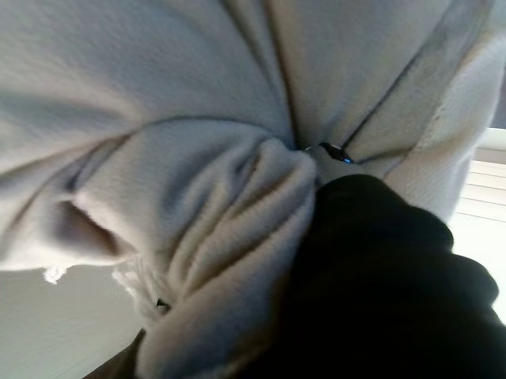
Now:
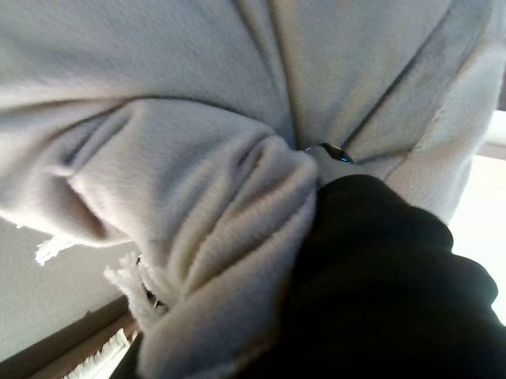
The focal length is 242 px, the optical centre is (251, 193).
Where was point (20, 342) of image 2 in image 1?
[95, 359]
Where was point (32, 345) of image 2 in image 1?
[104, 361]
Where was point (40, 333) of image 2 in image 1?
[111, 350]
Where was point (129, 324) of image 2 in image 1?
hidden
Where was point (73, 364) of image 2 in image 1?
out of view
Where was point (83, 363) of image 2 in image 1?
out of view
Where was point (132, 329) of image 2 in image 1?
hidden
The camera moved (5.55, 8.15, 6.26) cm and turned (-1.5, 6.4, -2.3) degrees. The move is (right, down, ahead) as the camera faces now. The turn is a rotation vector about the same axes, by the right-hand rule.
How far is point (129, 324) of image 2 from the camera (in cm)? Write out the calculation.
Same point in image 1: hidden, so can't triangulate
Depth ≈ 99.1 cm
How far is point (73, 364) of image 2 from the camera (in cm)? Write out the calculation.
Same point in image 1: out of view, so can't triangulate
Depth ≈ 77.8 cm
